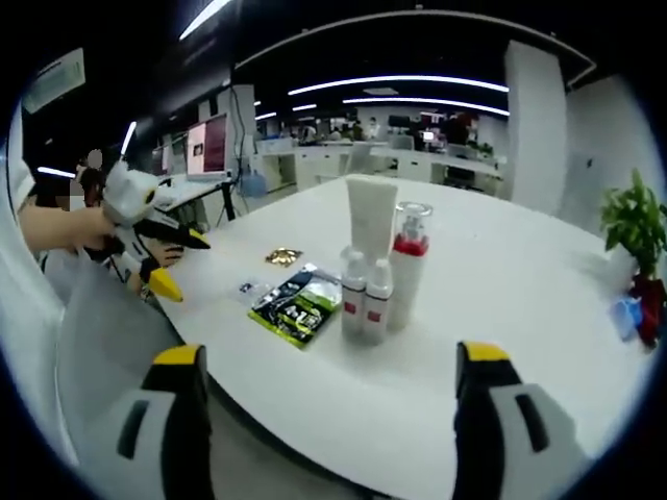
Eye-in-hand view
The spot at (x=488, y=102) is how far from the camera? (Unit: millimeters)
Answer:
About 3404 mm.
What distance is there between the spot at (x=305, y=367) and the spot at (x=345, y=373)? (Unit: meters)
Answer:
About 0.05 m.
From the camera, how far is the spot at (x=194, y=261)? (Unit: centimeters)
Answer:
46 cm.
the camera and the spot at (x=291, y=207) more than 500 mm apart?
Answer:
Yes.
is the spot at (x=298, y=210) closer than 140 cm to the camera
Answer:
Yes.
